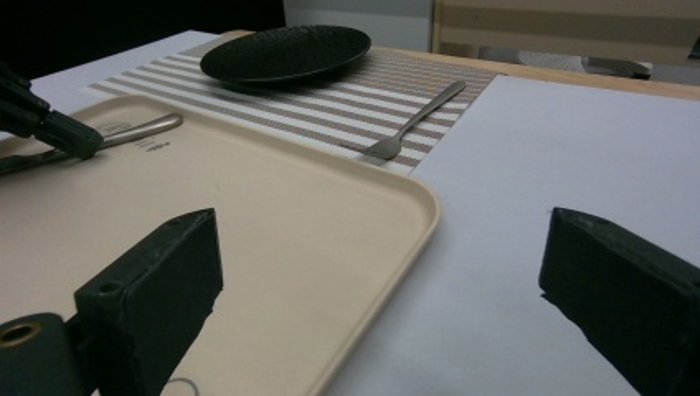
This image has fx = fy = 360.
So how far away from us is pixel (647, 106) in this picture? A rough figure will do. Answer in a sentence. From where the picture was taken, pixel (647, 106) is about 0.31 m away.
Quick one: depth of pixel (359, 42)? A rough figure will do. Answer in a sentence. Pixel (359, 42) has a depth from the camera of 0.44 m.
What's farther from the viewpoint: pixel (547, 278) or pixel (160, 317)? Answer in a sentence. Depth comparison of pixel (547, 278) and pixel (160, 317): the farther is pixel (547, 278).
Say the depth of pixel (139, 365). A rough figure will do. Answer in a sentence. The camera sees pixel (139, 365) at a depth of 0.06 m.
Looking at this photo, what's the depth of pixel (458, 309)? A rough figure will do. Answer in a sentence. Relative to the camera, pixel (458, 309) sits at a depth of 0.17 m.
How far from pixel (139, 365) is pixel (359, 42)? A rough figure will do. Answer in a sentence. Going straight from pixel (359, 42) to pixel (139, 365) covers 0.44 m.
